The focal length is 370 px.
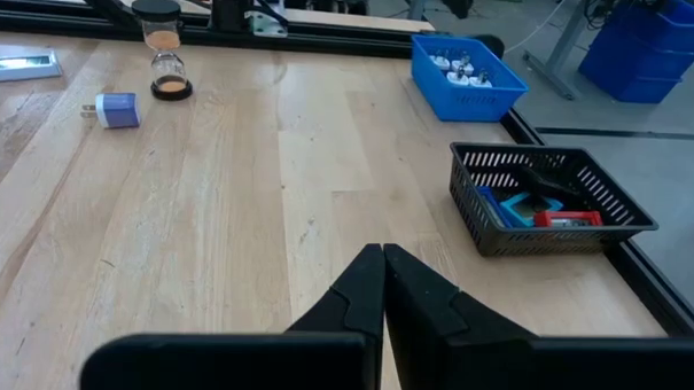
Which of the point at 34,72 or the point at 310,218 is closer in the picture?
the point at 310,218

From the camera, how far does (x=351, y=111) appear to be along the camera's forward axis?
472 millimetres

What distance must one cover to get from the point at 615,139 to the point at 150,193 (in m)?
2.65

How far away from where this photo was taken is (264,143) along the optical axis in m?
0.40

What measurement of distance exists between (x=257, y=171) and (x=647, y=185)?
90.33 inches

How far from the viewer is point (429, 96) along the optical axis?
506mm

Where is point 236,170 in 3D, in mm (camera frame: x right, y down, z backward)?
(-108, -24, -365)

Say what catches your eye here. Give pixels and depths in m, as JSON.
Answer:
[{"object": "small hourglass", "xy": [164, 55], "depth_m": 0.415}]

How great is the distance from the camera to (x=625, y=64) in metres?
2.52

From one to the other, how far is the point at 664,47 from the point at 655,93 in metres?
0.40

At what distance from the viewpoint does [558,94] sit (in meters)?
2.58

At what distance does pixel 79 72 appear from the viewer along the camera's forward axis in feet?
1.46

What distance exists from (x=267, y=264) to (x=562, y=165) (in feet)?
1.03

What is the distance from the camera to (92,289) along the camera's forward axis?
0.26m

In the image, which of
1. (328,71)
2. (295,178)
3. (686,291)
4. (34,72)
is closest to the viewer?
(295,178)

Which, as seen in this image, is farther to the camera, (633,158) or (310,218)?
(633,158)

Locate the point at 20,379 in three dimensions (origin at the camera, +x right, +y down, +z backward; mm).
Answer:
(-189, 106, -212)

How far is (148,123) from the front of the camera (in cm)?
39.7
